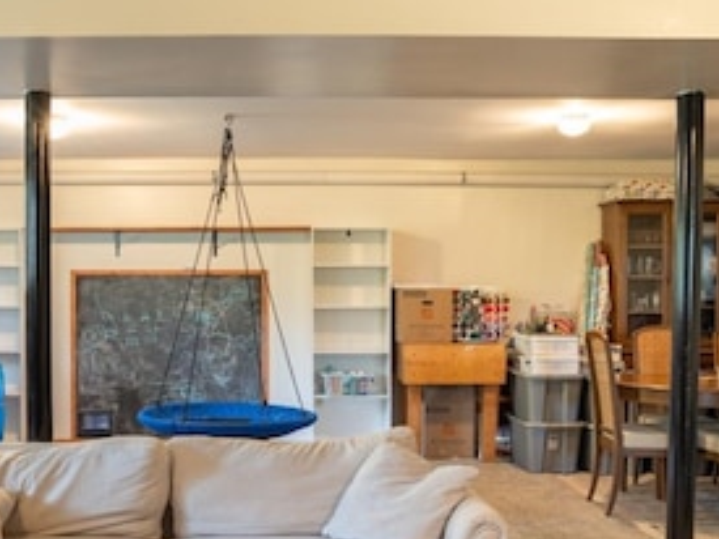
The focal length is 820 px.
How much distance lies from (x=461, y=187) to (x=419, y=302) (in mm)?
1169

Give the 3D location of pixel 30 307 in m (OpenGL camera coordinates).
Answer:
(-1.42, -0.16, -3.37)

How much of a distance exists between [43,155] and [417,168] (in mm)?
4187

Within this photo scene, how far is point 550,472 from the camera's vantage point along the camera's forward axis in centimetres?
627

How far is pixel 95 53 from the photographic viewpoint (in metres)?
2.83

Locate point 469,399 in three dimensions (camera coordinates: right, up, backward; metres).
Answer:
(0.86, -1.07, -6.85)

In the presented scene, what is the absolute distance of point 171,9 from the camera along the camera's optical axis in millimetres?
2651

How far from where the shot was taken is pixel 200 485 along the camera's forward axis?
9.90 feet

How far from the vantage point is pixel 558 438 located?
6318mm

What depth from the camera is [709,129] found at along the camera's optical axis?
5877 mm

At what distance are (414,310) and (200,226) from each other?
192cm

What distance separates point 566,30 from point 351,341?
4569mm

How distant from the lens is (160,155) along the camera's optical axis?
6590 millimetres

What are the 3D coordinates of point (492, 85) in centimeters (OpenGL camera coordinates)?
(52, 74, -348)

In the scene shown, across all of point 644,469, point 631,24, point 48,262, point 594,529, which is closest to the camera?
point 631,24

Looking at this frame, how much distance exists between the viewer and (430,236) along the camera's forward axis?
23.9 ft

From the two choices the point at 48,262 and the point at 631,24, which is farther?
the point at 48,262

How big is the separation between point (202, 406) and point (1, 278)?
3126 mm

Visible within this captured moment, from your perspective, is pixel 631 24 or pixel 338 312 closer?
pixel 631 24

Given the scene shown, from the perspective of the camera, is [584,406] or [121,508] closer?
[121,508]

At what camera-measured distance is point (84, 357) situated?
21.8 feet

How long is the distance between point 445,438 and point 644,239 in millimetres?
2291

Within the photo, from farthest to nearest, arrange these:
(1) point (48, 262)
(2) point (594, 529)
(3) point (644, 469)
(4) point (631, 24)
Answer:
(3) point (644, 469)
(2) point (594, 529)
(1) point (48, 262)
(4) point (631, 24)
